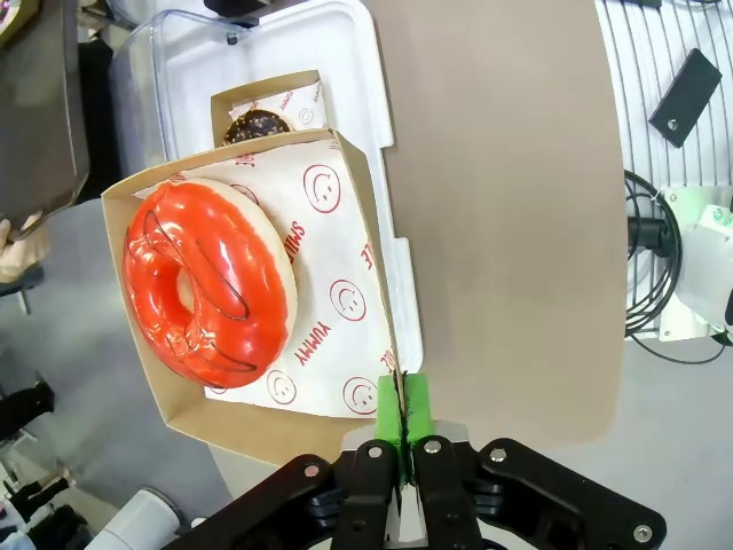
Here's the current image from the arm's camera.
Question: Of the spot at (32, 300) and the spot at (96, 520), which has the smaller depth?
Answer: spot at (32, 300)

Question: Does the spot at (147, 440) fall at a range of less than 98 cm from the camera? True or false?
Answer: False

Question: The spot at (620, 502) or the spot at (196, 96), farther from camera?
Answer: spot at (196, 96)

Question: What distance is the spot at (441, 117) from the camera at in cm? Round it. Digits only.
Answer: 41

